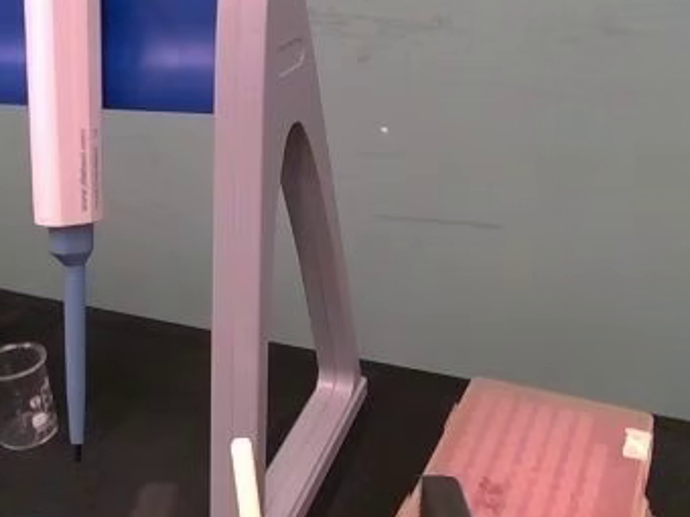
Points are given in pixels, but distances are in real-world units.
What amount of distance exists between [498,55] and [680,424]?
1.143 feet

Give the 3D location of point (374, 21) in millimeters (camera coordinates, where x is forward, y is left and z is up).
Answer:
(702, -25, 209)

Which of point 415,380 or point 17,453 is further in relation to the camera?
point 415,380

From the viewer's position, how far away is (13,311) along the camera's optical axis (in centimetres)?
58.5

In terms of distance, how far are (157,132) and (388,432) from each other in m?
0.482

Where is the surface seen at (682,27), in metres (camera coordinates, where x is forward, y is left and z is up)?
(0.629, -0.254, 0.176)

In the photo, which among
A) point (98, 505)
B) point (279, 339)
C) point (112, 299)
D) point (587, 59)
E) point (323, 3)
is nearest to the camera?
point (98, 505)

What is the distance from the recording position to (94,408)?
47.8 cm

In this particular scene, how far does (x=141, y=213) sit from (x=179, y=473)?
497 mm

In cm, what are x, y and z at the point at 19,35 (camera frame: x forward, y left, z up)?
(33.2, 14.2, 9.8)

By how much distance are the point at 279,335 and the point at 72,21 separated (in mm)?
605

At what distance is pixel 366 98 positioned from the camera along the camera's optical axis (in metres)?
0.736

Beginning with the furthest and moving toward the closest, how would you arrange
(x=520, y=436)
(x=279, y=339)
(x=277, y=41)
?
1. (x=279, y=339)
2. (x=520, y=436)
3. (x=277, y=41)

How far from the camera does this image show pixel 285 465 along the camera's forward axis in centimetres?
41.1

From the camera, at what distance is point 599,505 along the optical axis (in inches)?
13.17

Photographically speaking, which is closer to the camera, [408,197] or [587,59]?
[587,59]

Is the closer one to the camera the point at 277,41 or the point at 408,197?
the point at 277,41

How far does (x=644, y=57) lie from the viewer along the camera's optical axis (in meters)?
0.647

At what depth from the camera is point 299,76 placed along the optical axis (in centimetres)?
33.0

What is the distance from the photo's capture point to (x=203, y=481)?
0.421 meters

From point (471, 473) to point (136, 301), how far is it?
0.658 m

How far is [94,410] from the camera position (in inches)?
18.75

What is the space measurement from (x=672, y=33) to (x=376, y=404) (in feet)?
1.240
